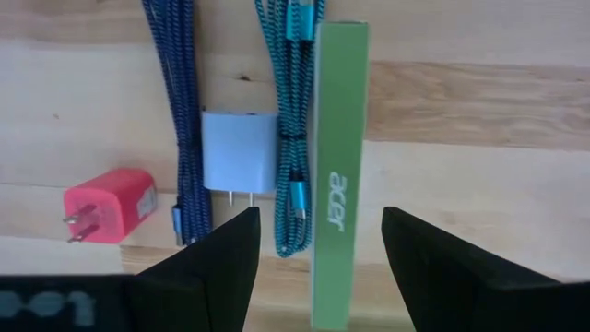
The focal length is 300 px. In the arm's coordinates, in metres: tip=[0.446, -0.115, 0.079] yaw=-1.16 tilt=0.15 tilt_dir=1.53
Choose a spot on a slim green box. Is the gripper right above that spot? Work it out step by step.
Slim green box: pixel (340, 166)
Where the gripper would land: (324, 220)
Offset right in the picture: about 0.005 m
Offset up in the picture: about 0.022 m
Picture right, in the arm's axes = (cos(yaw), sin(yaw)) = (cos(-1.16), sin(-1.16)) = (0.399, -0.917)
Picture up, in the arm's axes = (-sin(yaw), cos(yaw)) = (0.917, 0.399)
Move = offset right * picture right + offset up * picture up = 0.005 * (0.399, -0.917) + 0.022 * (0.917, 0.399) = (0.022, 0.004) m
Target = tip + move = (0.446, -0.115) + (0.022, 0.004) = (0.468, -0.111) m
Distance to move = sqrt(0.022^2 + 0.004^2) = 0.022 m
Lined up (within 0.02 m)? 0.022 >= 0.02, so no
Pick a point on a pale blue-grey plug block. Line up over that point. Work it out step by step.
Pale blue-grey plug block: pixel (238, 151)
Where the gripper would land: (324, 220)
Offset right in the picture: about -0.049 m
Offset up in the picture: about 0.012 m
Picture right, in the arm's axes = (cos(yaw), sin(yaw)) = (cos(-1.16), sin(-1.16)) = (0.399, -0.917)
Picture up, in the arm's axes = (-sin(yaw), cos(yaw)) = (0.917, 0.399)
Move = offset right * picture right + offset up * picture up = -0.049 * (0.399, -0.917) + 0.012 * (0.917, 0.399) = (-0.009, 0.050) m
Target = tip + move = (0.446, -0.115) + (-0.009, 0.050) = (0.437, -0.065) m
Distance to move = sqrt((-0.009)^2 + 0.050^2) = 0.051 m
Lined up before moving (within 0.02 m)? 0.051 >= 0.02, so no
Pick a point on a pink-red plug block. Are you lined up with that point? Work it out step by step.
Pink-red plug block: pixel (109, 205)
Where the gripper would land: (324, 220)
Offset right in the picture: about -0.122 m
Offset up in the picture: about -0.018 m, after correcting for the viewing angle (in raw pixels, the point is above the landing spot)
Picture right, in the arm's axes = (cos(yaw), sin(yaw)) = (cos(-1.16), sin(-1.16)) = (0.399, -0.917)
Picture up, in the arm's axes = (-sin(yaw), cos(yaw)) = (0.917, 0.399)
Move = offset right * picture right + offset up * picture up = -0.122 * (0.399, -0.917) + (-0.018) * (0.917, 0.399) = (-0.065, 0.105) m
Target = tip + move = (0.446, -0.115) + (-0.065, 0.105) = (0.381, -0.010) m
Distance to move = sqrt((-0.065)^2 + 0.105^2) = 0.123 m
Lined up (within 0.02 m)? 0.123 >= 0.02, so no
